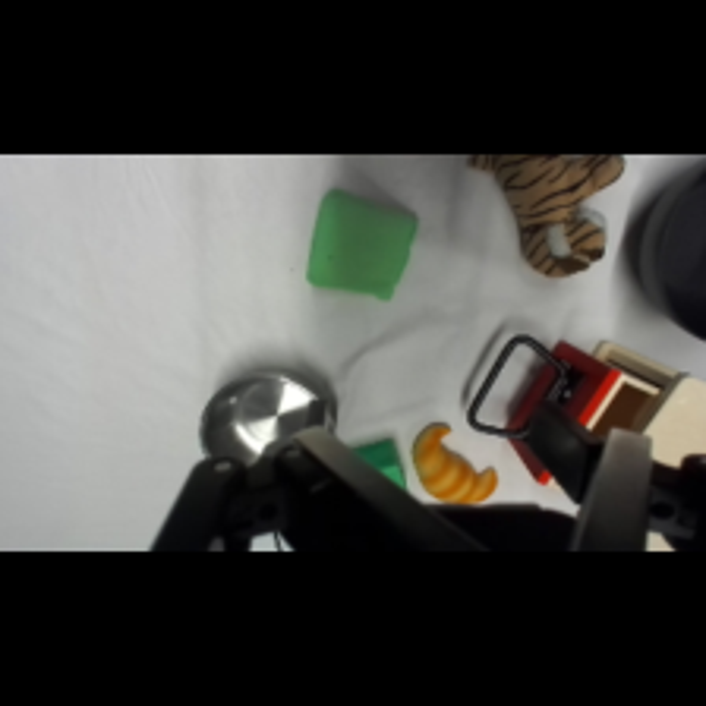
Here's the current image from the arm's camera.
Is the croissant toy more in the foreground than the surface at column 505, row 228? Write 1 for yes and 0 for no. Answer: 0
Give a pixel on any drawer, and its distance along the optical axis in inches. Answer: column 606, row 395, 12 in
